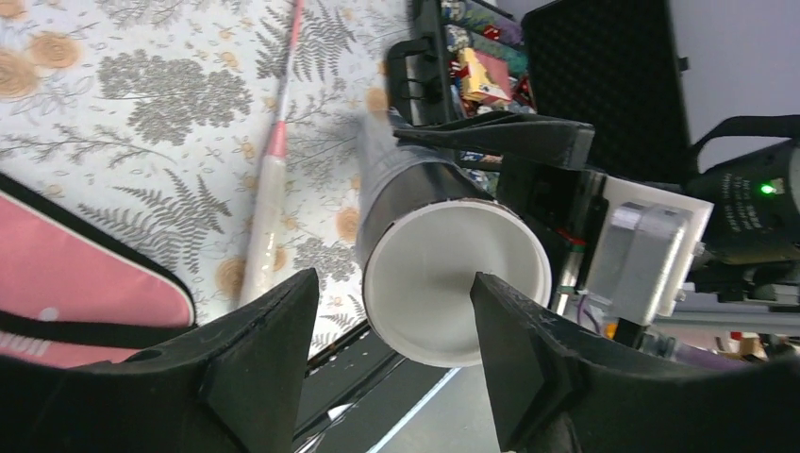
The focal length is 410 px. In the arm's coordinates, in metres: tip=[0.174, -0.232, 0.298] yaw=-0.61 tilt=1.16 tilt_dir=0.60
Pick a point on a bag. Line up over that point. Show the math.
Bag: pixel (95, 304)
Spot straight below the gripper: (396, 281)
Offset right in the picture ≈ -0.077 m
Offset up in the picture ≈ -0.012 m
Picture right, in the arm's axes = (cos(yaw), sin(yaw)) = (cos(-0.61), sin(-0.61)) = (0.820, -0.573)
Picture up, in the arm's axes = (-sin(yaw), cos(yaw)) = (0.573, 0.820)
Move = offset right · picture right + offset up · picture up = -0.077 · (0.820, -0.573) + (-0.012) · (0.573, 0.820) = (-0.070, 0.034) m
New position = tip + move = (0.174, -0.232) + (-0.070, 0.034) = (0.104, -0.198) m
Distance to move = √((-0.070)² + 0.034²) = 0.078 m
Lined up already (within 0.02 m)? 0.078 ≥ 0.02, so no
